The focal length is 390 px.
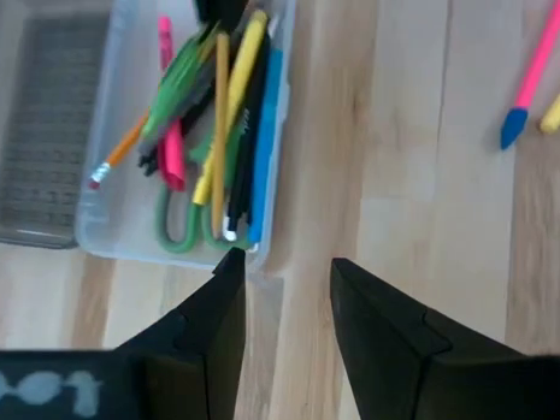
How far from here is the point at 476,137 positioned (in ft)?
0.817

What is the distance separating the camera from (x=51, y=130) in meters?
0.315

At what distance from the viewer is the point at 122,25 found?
0.282 m

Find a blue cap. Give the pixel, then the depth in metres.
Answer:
[514,126], 0.238 metres

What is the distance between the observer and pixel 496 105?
0.249 m

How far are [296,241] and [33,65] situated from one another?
0.282 meters

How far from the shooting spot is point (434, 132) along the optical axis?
25.5 cm

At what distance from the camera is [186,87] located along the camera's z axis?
0.868 feet

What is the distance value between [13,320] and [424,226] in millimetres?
321

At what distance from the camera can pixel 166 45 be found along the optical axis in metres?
0.284

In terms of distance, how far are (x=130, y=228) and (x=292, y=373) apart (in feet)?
0.508

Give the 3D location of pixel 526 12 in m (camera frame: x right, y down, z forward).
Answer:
(0.155, -0.124, 0.253)

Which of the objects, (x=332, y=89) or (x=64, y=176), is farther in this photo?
(x=64, y=176)

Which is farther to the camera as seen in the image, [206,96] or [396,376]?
[206,96]

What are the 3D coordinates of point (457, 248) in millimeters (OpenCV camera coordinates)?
(107, 23, 242)

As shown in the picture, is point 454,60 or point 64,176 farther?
point 64,176

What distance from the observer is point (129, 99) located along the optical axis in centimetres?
29.5
